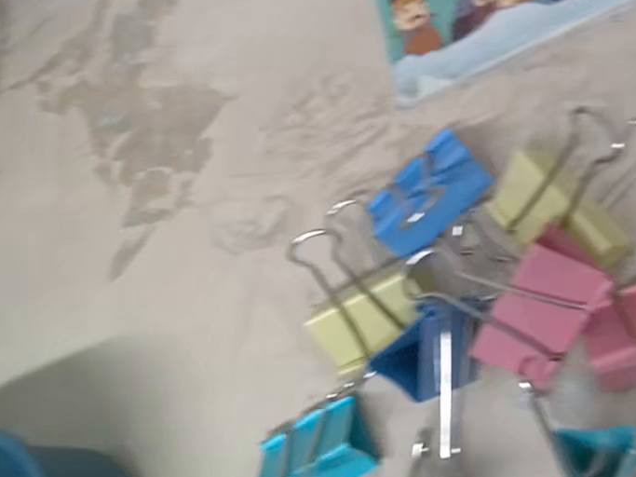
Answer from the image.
If I'm looking into the lens and want the pink clip at (630, 339) moved next to the blue clip at (438, 187), do I move it to my left or right?
right
Looking from the camera, should the label 'the pink clip at (630, 339) is on the left of the blue clip at (438, 187)' be rejected?
yes
